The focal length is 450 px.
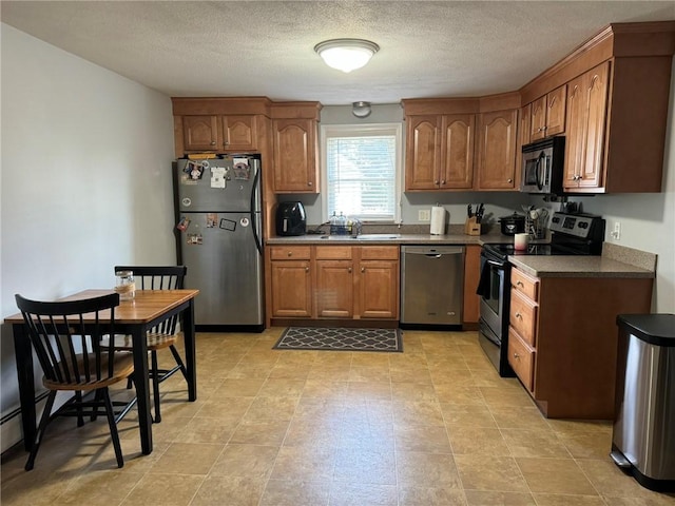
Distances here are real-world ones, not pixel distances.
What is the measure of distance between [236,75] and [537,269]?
2518 millimetres

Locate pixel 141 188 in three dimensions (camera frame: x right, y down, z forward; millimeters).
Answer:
(-1611, -534, 3725)

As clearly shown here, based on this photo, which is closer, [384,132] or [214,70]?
[214,70]

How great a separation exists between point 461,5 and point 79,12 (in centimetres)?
184

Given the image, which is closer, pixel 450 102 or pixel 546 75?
pixel 546 75

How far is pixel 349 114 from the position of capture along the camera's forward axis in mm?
4738

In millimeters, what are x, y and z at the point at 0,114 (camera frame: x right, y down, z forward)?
(-1720, -708, 2309)

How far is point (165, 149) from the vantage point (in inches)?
163

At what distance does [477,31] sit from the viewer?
2475 millimetres

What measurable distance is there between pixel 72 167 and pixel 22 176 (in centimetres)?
43

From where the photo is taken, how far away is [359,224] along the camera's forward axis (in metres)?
4.80

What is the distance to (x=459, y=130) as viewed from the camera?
14.4 feet

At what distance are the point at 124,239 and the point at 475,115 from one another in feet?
10.9

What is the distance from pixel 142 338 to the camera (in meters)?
2.29

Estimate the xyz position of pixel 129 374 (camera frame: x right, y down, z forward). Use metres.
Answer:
(-1.10, 0.64, 2.38)

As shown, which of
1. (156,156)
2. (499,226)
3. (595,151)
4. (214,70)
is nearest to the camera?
(595,151)

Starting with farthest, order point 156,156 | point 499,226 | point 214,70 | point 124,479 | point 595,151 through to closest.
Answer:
point 499,226
point 156,156
point 214,70
point 595,151
point 124,479

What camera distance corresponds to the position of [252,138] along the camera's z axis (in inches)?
169

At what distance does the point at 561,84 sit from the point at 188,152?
3.24 metres

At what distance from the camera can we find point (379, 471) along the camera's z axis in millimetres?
2205

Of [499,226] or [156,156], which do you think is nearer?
[156,156]

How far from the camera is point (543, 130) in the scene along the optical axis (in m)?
3.50

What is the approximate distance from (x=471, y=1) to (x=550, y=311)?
1724 mm
